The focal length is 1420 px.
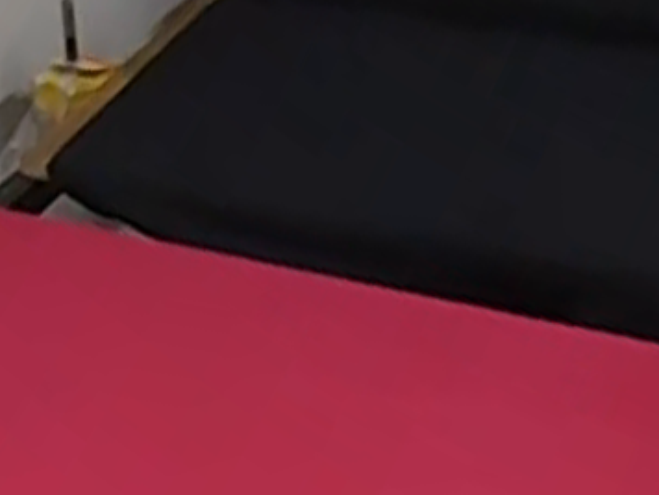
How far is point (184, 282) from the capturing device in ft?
3.56

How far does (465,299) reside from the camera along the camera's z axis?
1.03 meters

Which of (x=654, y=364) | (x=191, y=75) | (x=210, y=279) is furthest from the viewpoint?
(x=191, y=75)

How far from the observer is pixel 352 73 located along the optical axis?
140.5cm

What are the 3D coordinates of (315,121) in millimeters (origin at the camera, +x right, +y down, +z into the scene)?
(-13, -120, 1347)

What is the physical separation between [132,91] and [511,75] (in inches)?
15.09

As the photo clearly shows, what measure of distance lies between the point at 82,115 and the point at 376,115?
0.29 m

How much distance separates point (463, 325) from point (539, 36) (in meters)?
0.46

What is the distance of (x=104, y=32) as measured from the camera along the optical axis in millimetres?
1624

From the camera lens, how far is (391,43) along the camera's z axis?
1417 millimetres

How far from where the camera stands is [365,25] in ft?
4.61

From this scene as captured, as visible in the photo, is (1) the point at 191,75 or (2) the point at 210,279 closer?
(2) the point at 210,279

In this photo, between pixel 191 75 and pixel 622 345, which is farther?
pixel 191 75

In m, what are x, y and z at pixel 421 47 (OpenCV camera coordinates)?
(0.092, -0.201, 1.424)

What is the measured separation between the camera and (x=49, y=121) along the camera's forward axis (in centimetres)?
133.7

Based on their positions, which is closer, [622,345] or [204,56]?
[622,345]

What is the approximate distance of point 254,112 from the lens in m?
1.34

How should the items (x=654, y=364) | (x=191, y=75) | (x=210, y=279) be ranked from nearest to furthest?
(x=654, y=364), (x=210, y=279), (x=191, y=75)

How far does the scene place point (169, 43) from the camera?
1342 mm

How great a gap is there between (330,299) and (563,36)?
0.47 m

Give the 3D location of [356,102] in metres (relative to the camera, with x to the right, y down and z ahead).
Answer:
(0.026, -0.142, 1.389)

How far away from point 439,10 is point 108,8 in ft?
1.43

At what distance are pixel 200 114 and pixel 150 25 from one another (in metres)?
0.40
